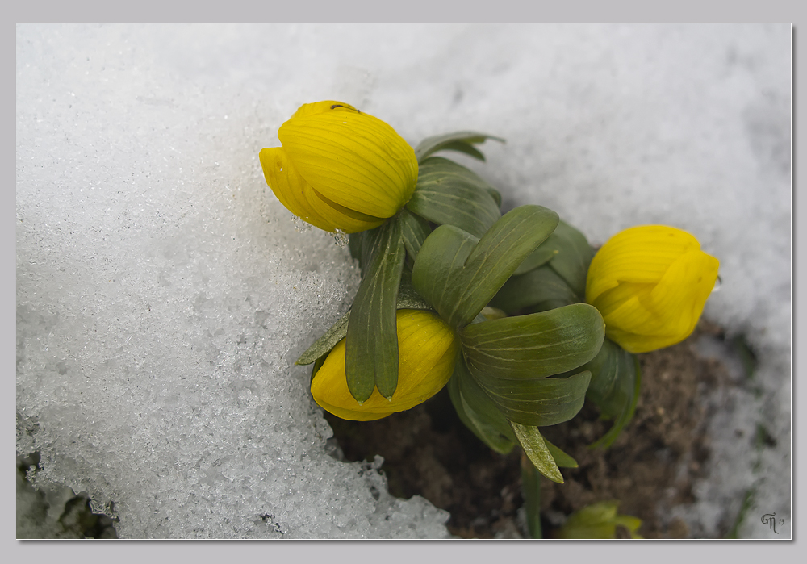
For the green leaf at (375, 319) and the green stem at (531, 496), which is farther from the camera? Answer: the green stem
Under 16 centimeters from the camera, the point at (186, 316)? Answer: yes
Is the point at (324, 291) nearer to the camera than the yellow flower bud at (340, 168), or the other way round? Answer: the yellow flower bud at (340, 168)
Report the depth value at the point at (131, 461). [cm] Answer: about 11.4 centimeters
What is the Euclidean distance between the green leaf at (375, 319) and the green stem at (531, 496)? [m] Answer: about 0.058 meters
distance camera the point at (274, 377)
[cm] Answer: about 11.4 centimeters
